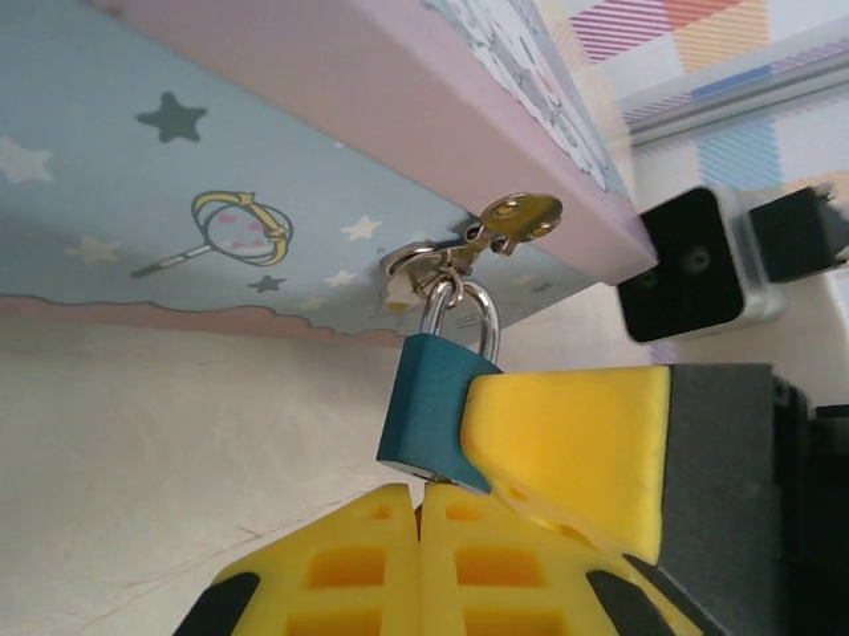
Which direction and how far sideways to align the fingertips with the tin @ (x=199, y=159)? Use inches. Left by 1.1 in.
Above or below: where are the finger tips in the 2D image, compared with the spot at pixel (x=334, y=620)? Above.
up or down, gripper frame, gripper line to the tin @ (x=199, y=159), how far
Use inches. Up by 2.4 in.
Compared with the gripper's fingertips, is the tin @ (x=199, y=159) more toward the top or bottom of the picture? Top.
